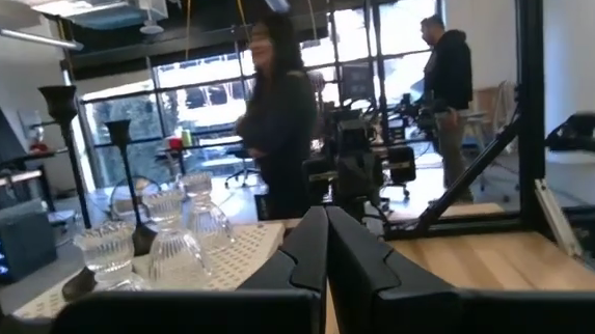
Operator: Less than 720 centimeters between the lens and pixel <483, 12>?
Robot: Yes
Operator: Estimate how far from the lens pixel <51, 300> is. Report lengths in centimeters.
Robot: Estimated at 35 centimeters.
Operator: What's the depth of pixel <303, 10> in this frame, in centimeters?
Robot: I'd estimate 410 centimeters.
Operator: camera to pixel <317, 45> distance pls
Report lengths in centimeters.
Robot: Estimated at 407 centimeters.
Operator: Give me the range from the camera to pixel <85, 280>. Report lengths in centimeters.
Robot: About 36 centimeters from the camera.
Operator: What distance is pixel <39, 48> from the camera at, in centimeters?
Robot: The depth is 397 centimeters.
